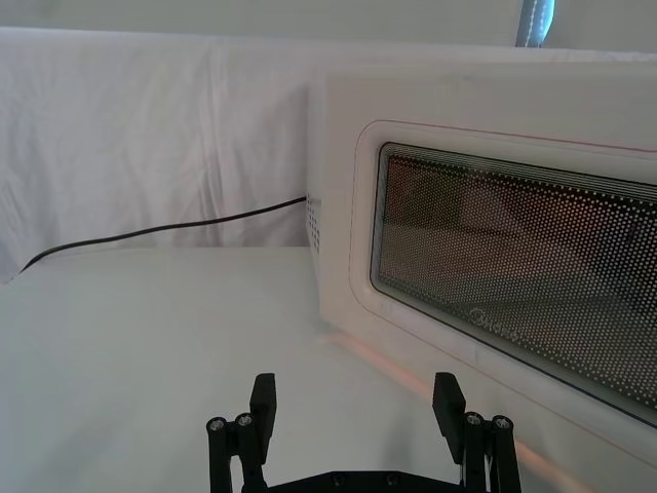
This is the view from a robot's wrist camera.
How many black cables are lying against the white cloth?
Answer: One
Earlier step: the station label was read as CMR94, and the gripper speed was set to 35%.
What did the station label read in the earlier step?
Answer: The station label read CMR94.
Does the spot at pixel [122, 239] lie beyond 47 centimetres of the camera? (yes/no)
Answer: yes
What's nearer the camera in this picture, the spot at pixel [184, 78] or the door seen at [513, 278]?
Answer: the door seen at [513, 278]
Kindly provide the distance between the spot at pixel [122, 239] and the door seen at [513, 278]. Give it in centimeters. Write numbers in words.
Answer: fifty-seven centimetres
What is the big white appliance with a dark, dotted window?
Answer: A microwave oven
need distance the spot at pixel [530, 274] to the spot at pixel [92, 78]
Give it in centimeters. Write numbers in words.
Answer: sixty-two centimetres
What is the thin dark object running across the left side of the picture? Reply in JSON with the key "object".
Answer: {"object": "black cable"}
